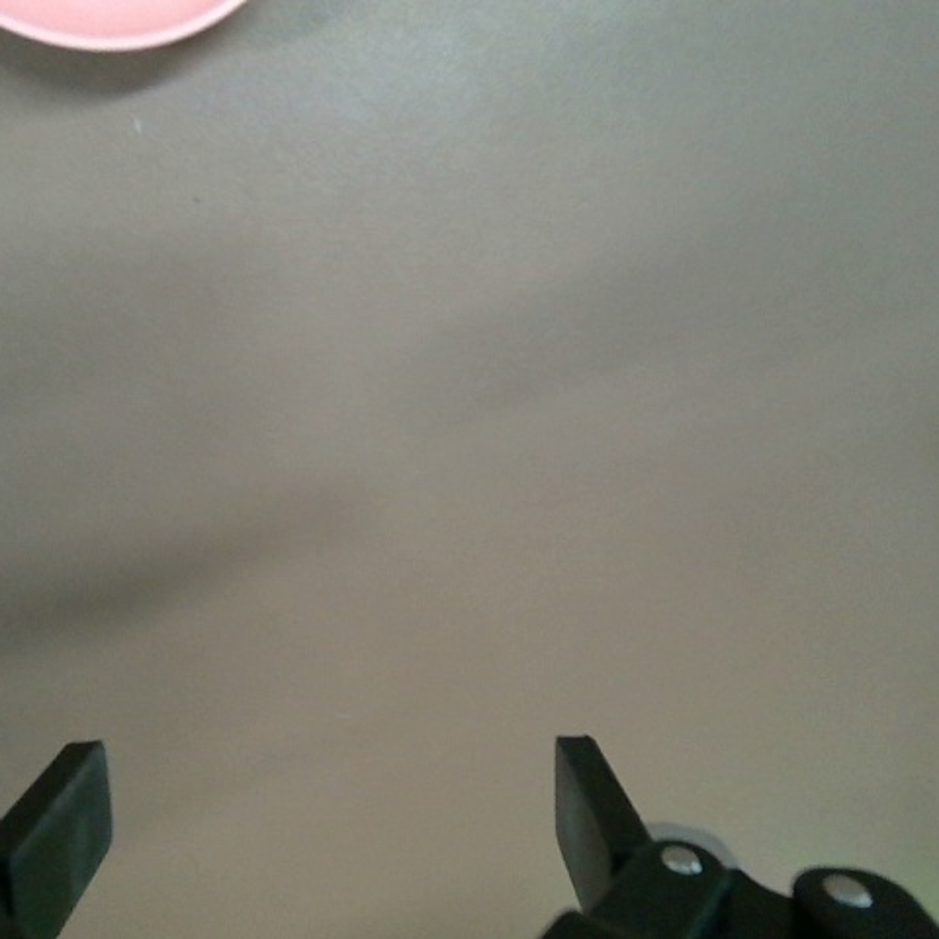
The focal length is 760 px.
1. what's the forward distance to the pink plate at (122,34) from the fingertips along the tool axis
89 mm
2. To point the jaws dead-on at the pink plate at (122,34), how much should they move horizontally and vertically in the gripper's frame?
left 69 mm; up 185 mm
